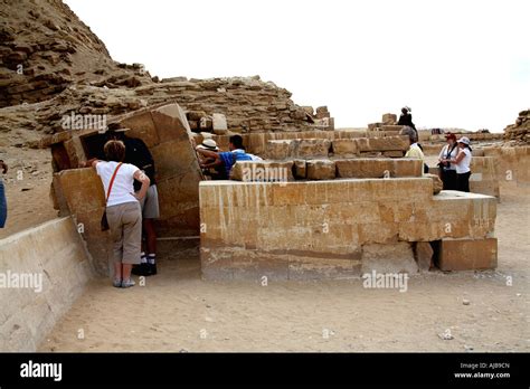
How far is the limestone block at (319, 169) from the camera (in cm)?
535.9
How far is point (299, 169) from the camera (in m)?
5.406
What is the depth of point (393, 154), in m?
6.793
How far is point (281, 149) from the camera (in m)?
6.426
